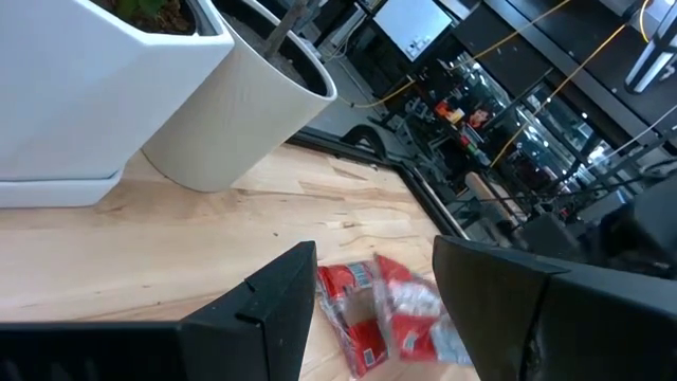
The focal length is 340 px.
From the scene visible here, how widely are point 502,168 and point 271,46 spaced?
3031 millimetres

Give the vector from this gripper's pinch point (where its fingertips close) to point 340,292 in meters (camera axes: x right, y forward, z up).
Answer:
(-0.012, 0.208, -0.074)

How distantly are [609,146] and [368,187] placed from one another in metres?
2.91

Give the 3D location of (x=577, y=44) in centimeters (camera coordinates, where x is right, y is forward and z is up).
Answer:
(193.3, 278.0, 121.1)

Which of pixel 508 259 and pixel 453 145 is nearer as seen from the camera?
pixel 508 259

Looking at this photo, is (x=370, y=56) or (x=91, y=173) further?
(x=370, y=56)

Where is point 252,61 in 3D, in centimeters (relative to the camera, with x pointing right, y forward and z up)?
(-5.4, 20.8, 7.9)

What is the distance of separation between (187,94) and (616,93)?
338.0cm

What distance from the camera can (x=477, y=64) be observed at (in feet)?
10.02

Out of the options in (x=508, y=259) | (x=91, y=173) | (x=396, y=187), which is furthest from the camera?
(x=396, y=187)

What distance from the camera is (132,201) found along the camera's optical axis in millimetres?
237

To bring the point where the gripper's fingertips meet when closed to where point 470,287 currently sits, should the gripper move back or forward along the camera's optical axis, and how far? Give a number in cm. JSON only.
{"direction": "back", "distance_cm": 2.8}

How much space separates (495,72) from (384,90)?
99.8 cm

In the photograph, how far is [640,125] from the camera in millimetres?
2548

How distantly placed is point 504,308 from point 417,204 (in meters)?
0.61

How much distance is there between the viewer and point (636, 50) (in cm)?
261.5

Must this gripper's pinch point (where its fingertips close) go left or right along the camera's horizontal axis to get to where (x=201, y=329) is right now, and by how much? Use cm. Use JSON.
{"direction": "left", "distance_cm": 2.6}

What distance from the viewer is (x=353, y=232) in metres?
0.42

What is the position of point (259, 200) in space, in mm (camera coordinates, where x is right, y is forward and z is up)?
(-82, 342, -8)

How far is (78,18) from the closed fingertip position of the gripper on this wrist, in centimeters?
13.4

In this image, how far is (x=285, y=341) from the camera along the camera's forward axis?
70 mm

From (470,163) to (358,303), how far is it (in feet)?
8.52

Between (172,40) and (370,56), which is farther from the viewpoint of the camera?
(370,56)

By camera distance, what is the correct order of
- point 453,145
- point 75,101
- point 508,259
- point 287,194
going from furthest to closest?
point 453,145 > point 287,194 > point 75,101 > point 508,259

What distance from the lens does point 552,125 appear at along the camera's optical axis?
2.81m

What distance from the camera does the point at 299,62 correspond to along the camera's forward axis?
0.31 meters

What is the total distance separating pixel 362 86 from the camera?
3434 mm
